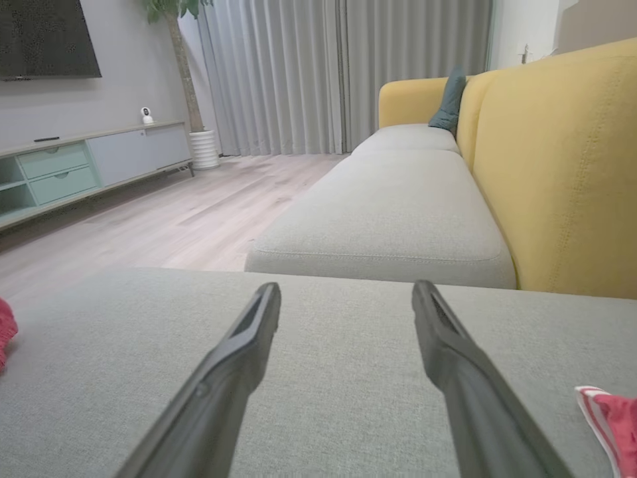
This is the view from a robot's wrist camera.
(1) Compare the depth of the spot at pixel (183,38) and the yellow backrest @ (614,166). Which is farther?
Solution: The spot at pixel (183,38)
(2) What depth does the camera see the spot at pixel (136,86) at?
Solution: 307cm
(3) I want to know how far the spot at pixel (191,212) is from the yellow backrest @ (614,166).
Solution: 214cm
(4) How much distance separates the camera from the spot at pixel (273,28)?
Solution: 358cm
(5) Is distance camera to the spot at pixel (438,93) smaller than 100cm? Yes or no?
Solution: No
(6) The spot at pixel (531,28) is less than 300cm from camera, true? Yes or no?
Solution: Yes
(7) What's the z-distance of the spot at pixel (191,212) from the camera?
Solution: 217cm
